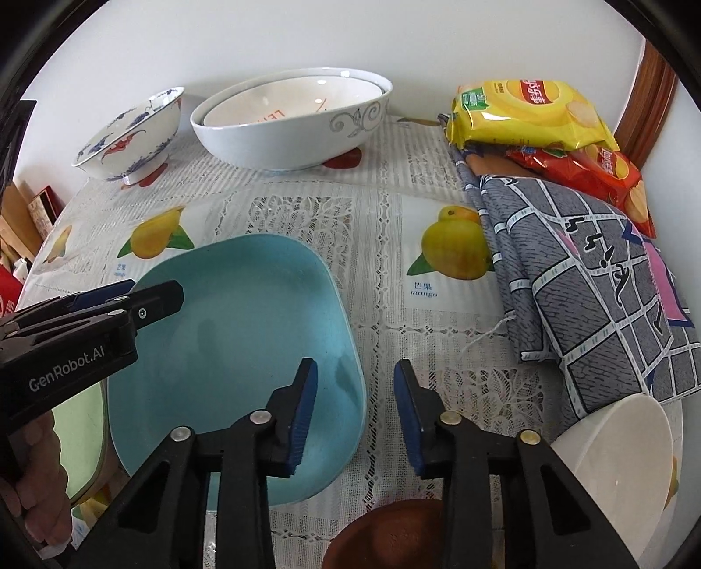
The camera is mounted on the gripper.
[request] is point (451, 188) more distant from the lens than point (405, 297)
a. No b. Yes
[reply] b
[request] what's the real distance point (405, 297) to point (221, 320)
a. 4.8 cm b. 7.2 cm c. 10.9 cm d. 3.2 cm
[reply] c
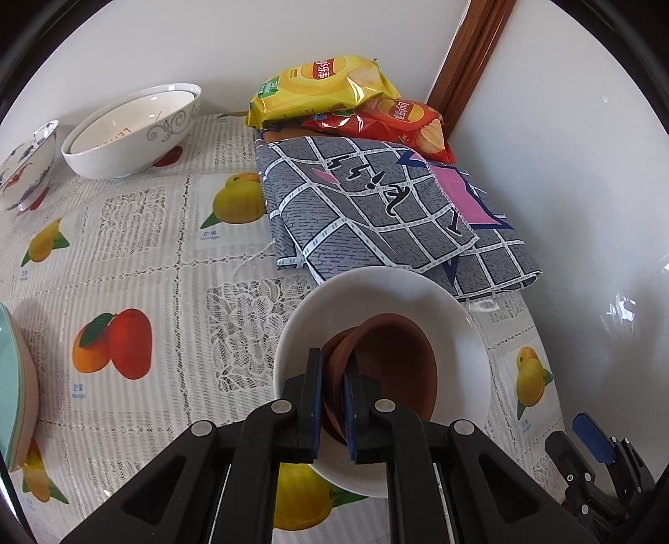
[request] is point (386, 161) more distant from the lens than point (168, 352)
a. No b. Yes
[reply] b
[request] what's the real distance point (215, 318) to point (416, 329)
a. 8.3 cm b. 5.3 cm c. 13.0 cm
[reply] c
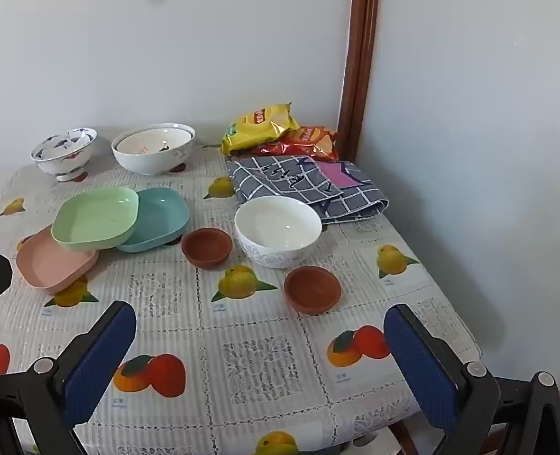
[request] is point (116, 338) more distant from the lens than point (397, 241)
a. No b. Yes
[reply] a
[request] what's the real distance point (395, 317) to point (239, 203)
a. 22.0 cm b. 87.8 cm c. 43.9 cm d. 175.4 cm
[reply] c
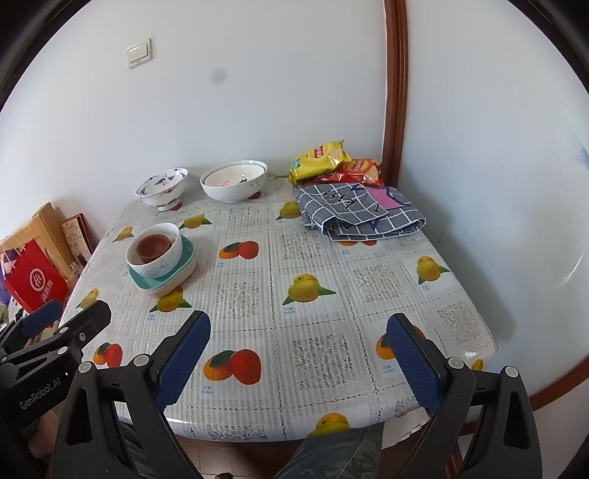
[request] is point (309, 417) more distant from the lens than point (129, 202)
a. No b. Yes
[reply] a
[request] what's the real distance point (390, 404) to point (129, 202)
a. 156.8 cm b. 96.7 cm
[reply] b
